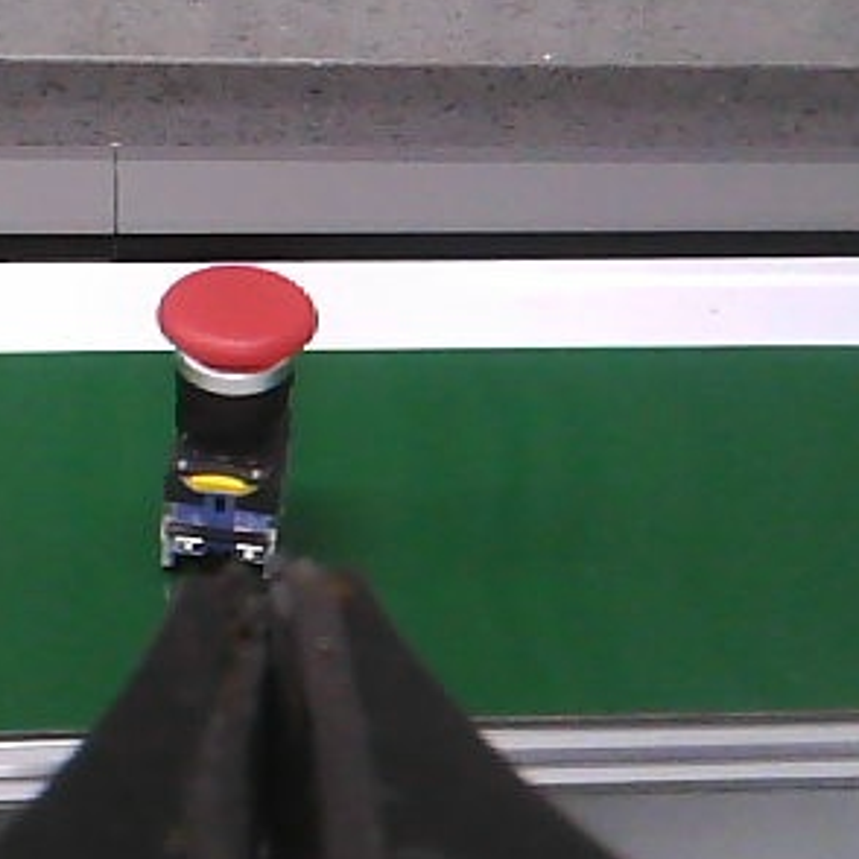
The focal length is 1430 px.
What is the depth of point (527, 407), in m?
0.437
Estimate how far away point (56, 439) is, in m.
0.413
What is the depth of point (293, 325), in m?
0.340
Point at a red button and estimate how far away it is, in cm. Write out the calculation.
Pixel: (235, 317)
Endpoints: (159, 319), (317, 319)
Apparent span = 317 − 159 = 158 px
Physical span ≈ 3.8 cm
Depth = focal length × physical span ÷ apparent span = 1430 × 3.8 ÷ 158 = 34.4 cm
